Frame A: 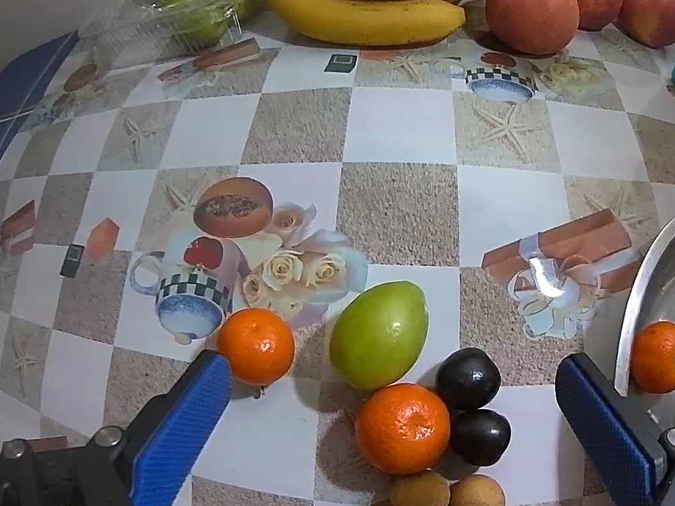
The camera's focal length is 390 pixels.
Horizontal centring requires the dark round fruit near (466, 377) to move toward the left.
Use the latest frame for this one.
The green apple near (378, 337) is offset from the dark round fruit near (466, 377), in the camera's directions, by 3.8 cm to the left, 2.0 cm up and 0.3 cm back.
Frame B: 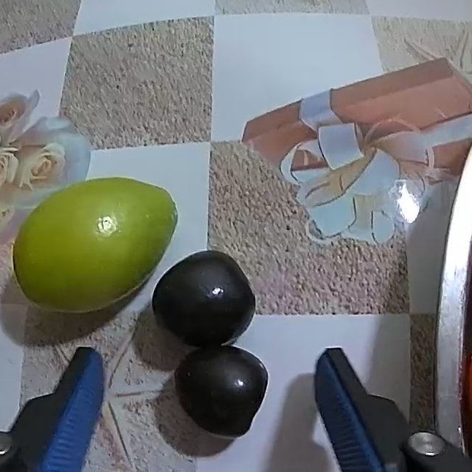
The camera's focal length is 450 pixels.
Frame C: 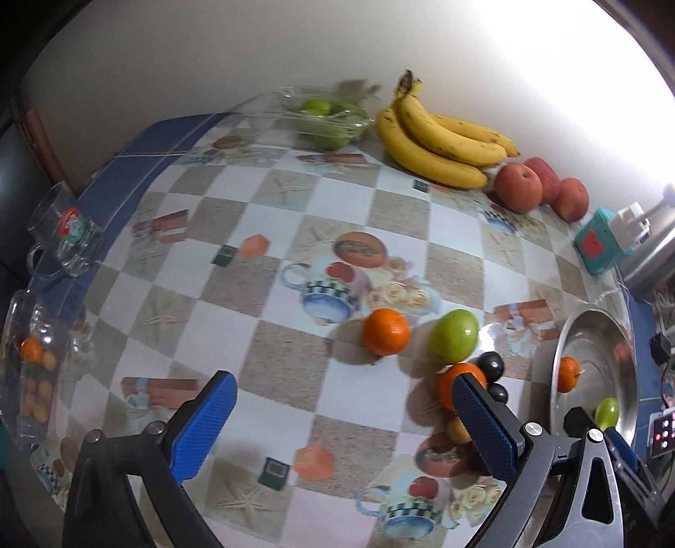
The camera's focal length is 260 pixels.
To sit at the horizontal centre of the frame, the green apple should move left.
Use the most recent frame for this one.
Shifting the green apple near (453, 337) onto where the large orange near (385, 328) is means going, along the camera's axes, 5.3 cm to the left, 0.8 cm up and 0.3 cm forward.
